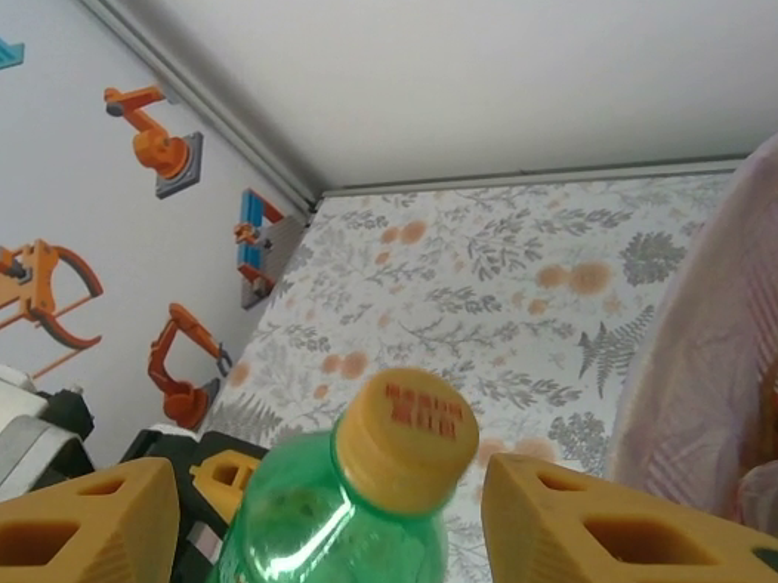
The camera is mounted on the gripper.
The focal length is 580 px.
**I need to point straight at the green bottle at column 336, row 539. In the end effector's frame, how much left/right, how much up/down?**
The gripper should go 1mm right and 31mm down.

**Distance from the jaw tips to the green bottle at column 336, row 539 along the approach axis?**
About 15mm, forward only.

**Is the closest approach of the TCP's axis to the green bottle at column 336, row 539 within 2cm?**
no

